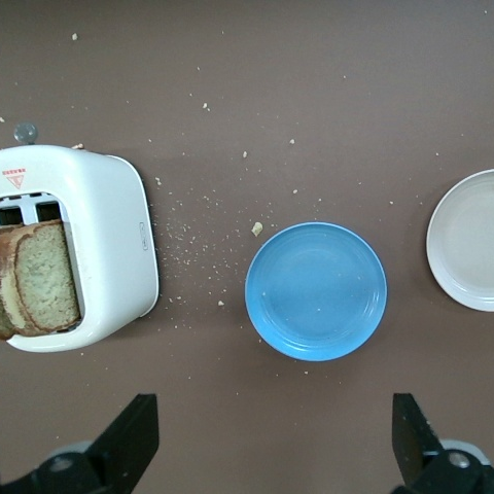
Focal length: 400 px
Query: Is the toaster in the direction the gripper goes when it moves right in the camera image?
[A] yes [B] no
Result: [B]
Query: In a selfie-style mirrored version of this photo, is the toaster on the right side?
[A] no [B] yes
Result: [B]
